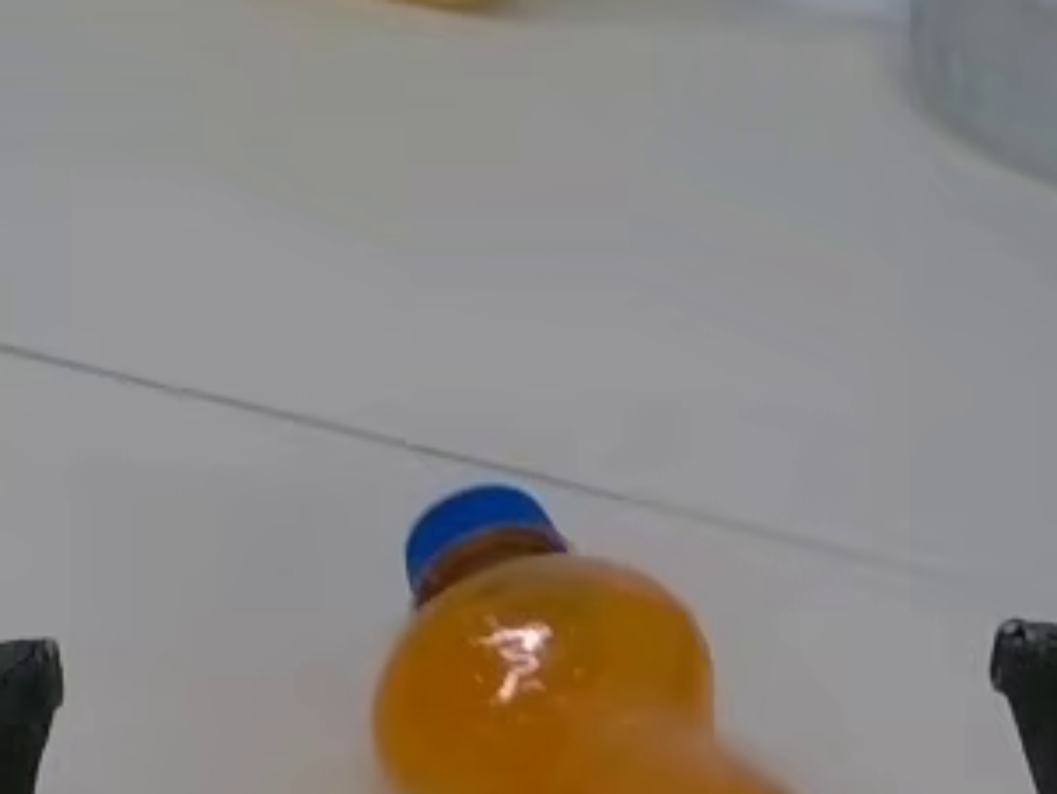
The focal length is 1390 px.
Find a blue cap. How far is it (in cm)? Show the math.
Position in the image: (470, 512)
Edges: (406, 551), (542, 504)
Size in the image = √((542 − 406)² + (551 − 504)²) = 144 px
True size ≈ 2.5 cm
Depth = focal length × true size ÷ size in the image = 1390 × 2.5 ÷ 144 = 24.1 cm
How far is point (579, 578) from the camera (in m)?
0.214
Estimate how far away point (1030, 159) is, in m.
0.514
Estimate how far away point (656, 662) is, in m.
0.207
